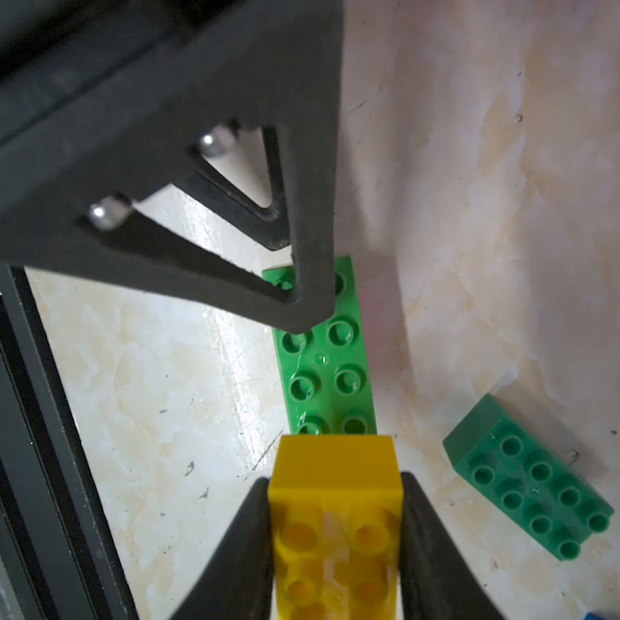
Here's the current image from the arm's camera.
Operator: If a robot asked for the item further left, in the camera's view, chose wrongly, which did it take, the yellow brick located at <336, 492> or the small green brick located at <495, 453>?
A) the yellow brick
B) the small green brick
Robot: B
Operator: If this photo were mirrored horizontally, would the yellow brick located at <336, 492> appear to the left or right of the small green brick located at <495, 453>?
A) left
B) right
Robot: B
